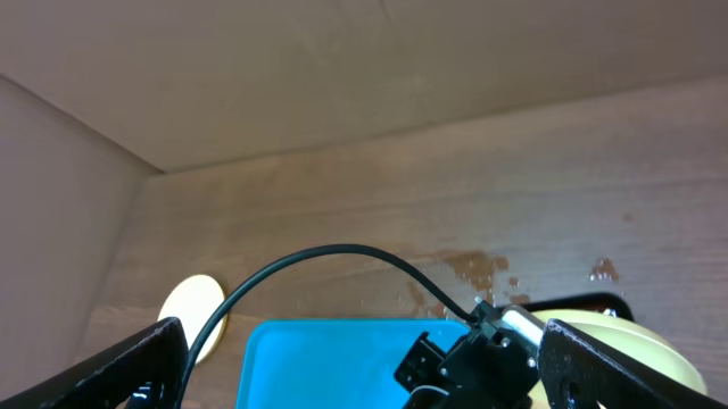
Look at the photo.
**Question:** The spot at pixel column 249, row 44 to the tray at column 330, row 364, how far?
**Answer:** about 54.2 centimetres

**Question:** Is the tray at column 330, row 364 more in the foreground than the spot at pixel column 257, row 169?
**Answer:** yes

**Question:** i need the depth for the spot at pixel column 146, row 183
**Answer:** about 109.4 centimetres

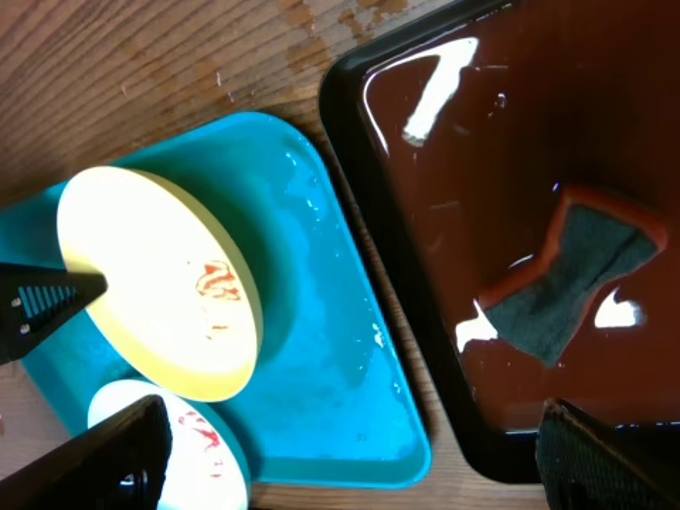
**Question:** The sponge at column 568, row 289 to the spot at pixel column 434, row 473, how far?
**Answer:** about 20.1 centimetres

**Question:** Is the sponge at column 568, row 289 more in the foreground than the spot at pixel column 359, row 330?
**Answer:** yes

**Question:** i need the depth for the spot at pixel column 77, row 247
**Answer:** about 35.9 centimetres

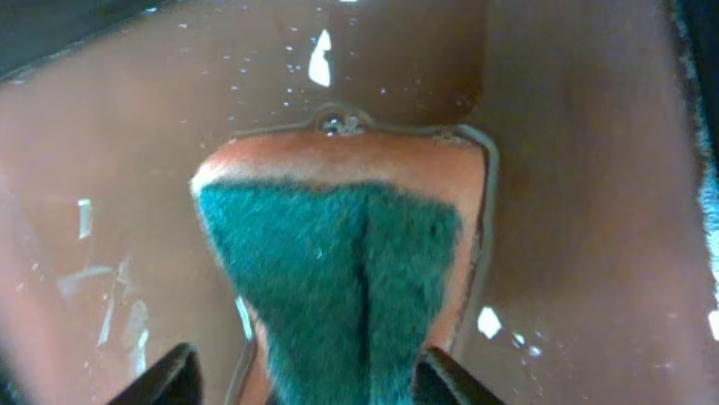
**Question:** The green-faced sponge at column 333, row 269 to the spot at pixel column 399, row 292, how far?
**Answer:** about 1.2 centimetres

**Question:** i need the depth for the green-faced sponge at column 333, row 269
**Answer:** about 8.4 centimetres

